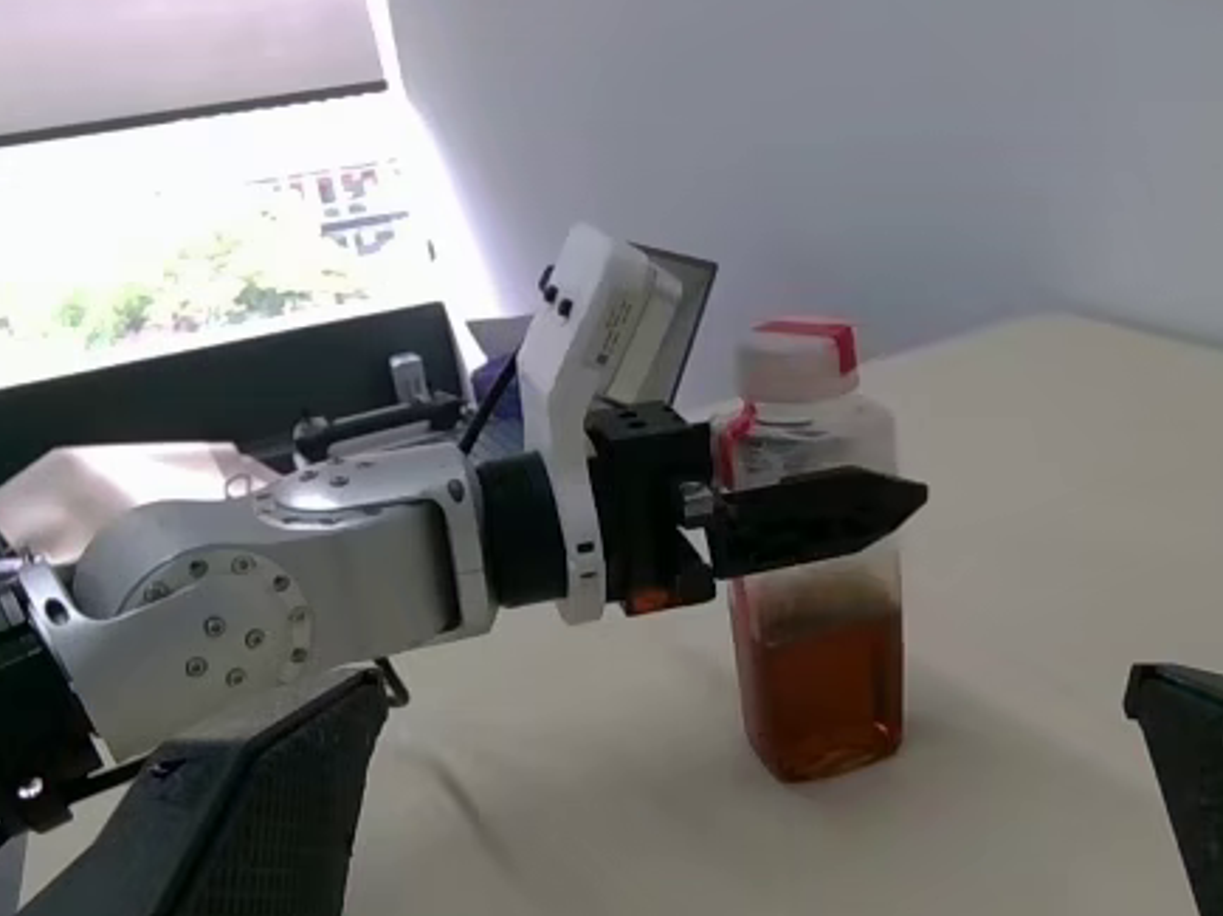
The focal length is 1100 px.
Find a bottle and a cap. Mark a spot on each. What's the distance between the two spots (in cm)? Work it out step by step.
Bottle: at (818, 627), depth ≈ 38.0 cm
Cap: at (793, 359), depth ≈ 35.1 cm
Gap in the image plane ≈ 8.7 cm
Depth gap = 38.0 - 35.1 = 2.9 cm
Total distance = √(gap in the image plane² + depth gap²) = √(8.7² + 2.9²) = 9.2 cm
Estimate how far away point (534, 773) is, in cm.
41.8
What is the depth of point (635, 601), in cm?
36.2
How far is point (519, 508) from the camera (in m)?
0.338
